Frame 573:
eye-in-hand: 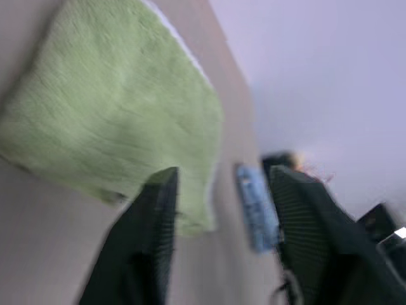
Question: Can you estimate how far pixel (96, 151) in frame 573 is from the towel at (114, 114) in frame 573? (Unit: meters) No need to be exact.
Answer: 0.03

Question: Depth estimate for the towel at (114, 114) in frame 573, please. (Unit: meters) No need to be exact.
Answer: 0.15

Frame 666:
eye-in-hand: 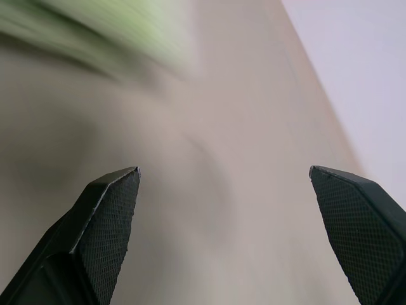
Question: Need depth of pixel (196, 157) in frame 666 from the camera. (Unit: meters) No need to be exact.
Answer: 0.16

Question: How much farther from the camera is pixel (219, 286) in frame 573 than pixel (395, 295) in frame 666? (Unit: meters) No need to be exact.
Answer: 0.19

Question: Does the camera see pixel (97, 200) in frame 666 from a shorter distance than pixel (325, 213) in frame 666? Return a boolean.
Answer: true

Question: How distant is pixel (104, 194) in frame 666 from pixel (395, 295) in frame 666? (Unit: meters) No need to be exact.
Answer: 0.08

